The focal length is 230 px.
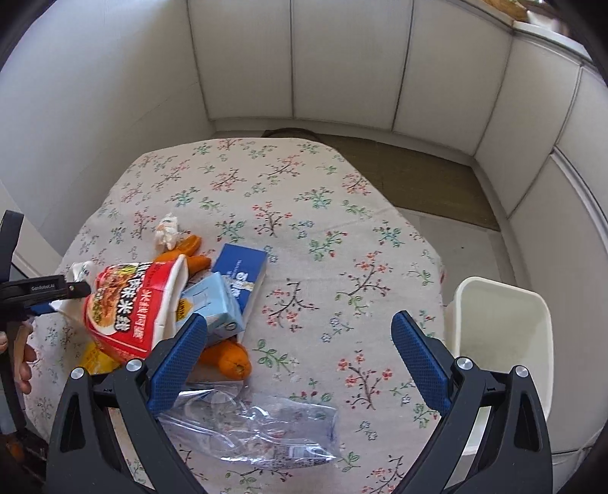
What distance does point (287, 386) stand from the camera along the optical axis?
0.191 metres

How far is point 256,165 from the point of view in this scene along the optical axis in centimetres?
36.1

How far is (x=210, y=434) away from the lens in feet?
0.488

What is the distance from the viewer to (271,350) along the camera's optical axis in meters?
0.210

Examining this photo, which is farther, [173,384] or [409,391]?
[409,391]

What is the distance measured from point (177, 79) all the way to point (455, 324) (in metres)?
1.032

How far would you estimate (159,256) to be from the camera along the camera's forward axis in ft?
0.817

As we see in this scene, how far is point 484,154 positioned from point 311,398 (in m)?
1.040

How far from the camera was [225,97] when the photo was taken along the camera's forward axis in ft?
2.612

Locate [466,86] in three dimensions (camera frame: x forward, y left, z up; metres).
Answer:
(0.526, -0.617, 0.610)

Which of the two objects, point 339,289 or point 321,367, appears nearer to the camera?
point 321,367

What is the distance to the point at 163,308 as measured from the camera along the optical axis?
147 mm

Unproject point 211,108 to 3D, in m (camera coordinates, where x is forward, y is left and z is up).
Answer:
(0.847, 0.389, 0.637)

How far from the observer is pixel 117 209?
1.058 ft

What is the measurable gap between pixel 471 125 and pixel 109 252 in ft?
3.859

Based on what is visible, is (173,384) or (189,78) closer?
(173,384)

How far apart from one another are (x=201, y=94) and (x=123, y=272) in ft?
3.156

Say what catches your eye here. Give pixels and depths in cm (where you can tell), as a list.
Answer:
- light-blue carton (217,304): 17.7 cm
- white bin (502,342)
- darker blue box (239,270): 23.9 cm
- crumpled clear plastic bag (258,429)
